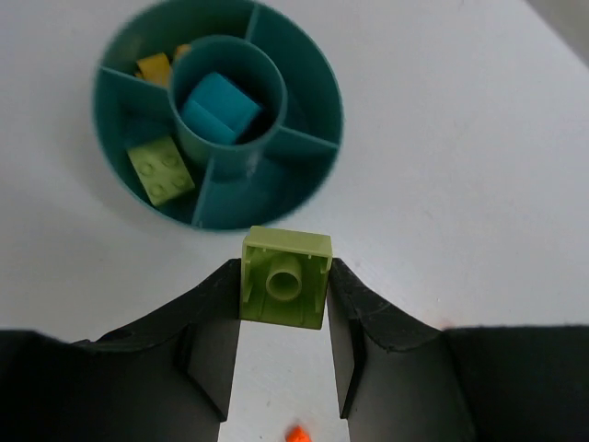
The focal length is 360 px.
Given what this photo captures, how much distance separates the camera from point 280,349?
303 mm

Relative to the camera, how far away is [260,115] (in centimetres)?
22.0

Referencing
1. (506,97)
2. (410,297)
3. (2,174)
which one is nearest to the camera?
(2,174)

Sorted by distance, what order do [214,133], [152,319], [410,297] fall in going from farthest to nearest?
[410,297], [214,133], [152,319]

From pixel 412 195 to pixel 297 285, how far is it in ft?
0.80

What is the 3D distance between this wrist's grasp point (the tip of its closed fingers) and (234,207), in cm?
15.2

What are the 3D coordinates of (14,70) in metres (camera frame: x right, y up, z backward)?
(-0.217, 0.119, -0.273)

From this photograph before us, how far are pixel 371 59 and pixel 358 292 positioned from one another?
30.8 centimetres

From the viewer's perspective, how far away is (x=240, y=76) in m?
0.22

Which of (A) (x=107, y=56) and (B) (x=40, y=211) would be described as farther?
(B) (x=40, y=211)

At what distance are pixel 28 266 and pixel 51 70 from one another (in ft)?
0.50

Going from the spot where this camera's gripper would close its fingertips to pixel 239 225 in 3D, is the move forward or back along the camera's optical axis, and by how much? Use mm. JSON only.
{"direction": "forward", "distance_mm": 140}

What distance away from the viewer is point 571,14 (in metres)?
0.41

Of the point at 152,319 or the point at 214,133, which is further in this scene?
the point at 214,133

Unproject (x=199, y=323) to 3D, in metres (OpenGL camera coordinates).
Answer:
(-0.022, -0.022, -0.083)

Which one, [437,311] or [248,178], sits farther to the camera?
[437,311]

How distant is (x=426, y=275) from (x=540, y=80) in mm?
258

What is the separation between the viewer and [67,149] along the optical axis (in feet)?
0.91

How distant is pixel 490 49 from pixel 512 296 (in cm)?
26.0

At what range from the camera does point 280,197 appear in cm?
29.4

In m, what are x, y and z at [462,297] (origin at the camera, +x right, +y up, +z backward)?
(0.161, -0.070, -0.348)

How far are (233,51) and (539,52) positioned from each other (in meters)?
0.37

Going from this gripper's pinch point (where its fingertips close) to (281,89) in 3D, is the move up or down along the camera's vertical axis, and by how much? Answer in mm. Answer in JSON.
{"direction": "up", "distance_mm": 93}

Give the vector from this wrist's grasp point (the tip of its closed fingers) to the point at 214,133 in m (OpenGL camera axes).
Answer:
(-0.040, 0.068, -0.049)

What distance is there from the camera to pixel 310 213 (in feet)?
1.05

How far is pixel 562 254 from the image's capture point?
0.38 meters

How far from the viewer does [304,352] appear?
1.011ft
